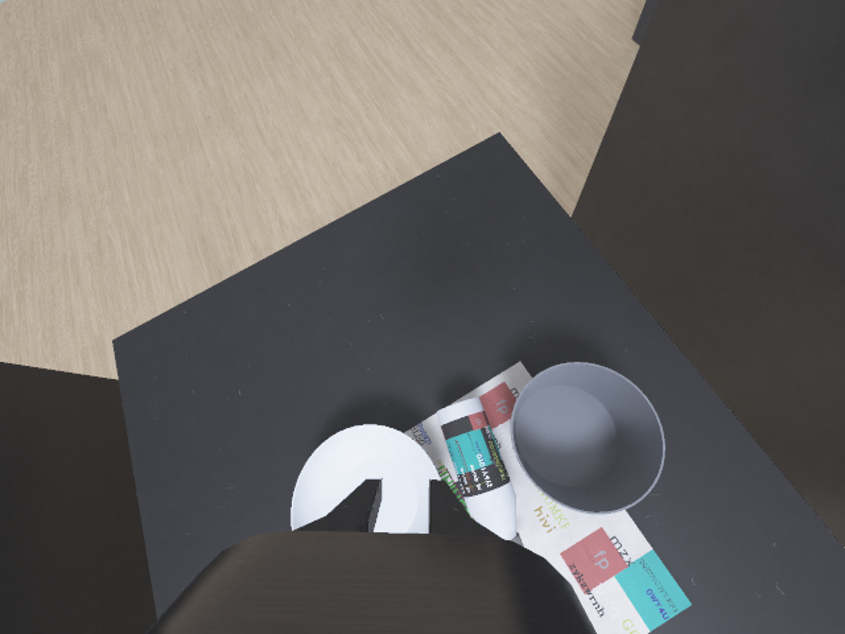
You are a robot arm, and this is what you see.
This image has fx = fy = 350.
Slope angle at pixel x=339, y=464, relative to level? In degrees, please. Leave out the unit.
37
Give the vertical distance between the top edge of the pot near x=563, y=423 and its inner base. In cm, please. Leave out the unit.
7.9
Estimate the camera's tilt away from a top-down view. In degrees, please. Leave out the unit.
21
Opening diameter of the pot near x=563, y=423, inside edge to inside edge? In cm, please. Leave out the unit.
12.3
